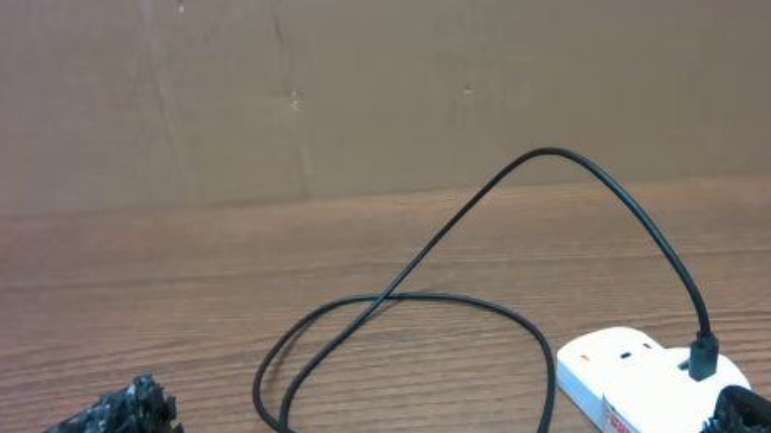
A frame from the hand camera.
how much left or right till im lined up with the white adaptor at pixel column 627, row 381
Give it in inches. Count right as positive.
3.4
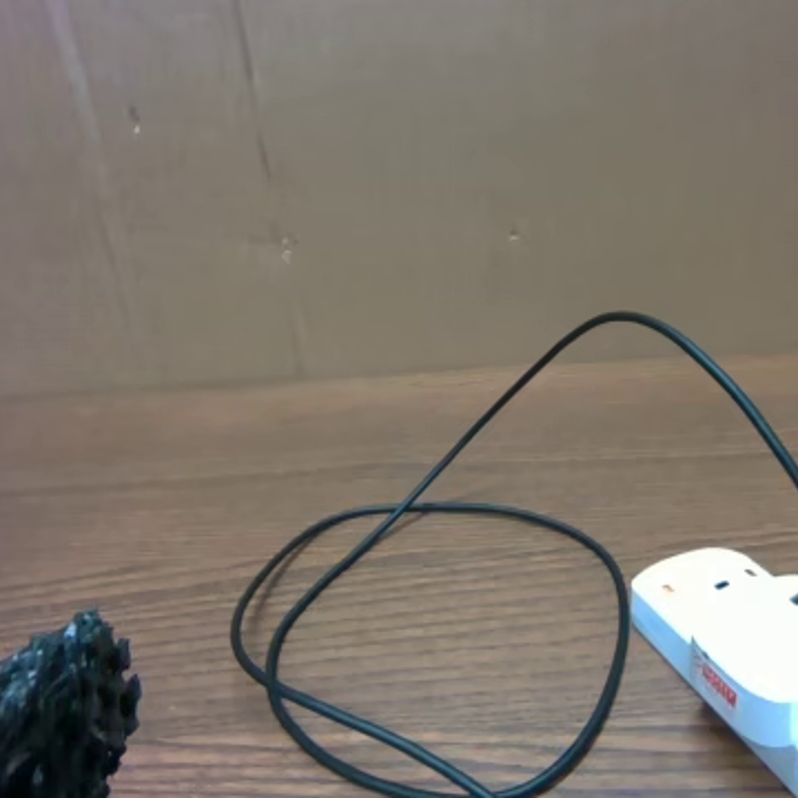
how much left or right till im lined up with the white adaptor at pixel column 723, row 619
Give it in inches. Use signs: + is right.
3.3
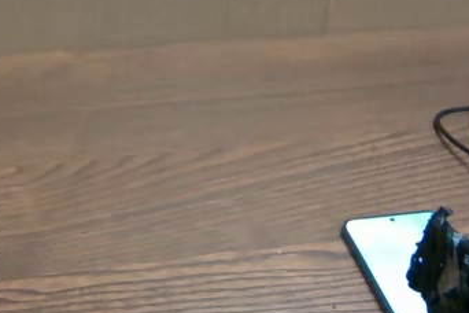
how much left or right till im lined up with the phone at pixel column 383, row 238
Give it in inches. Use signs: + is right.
5.6
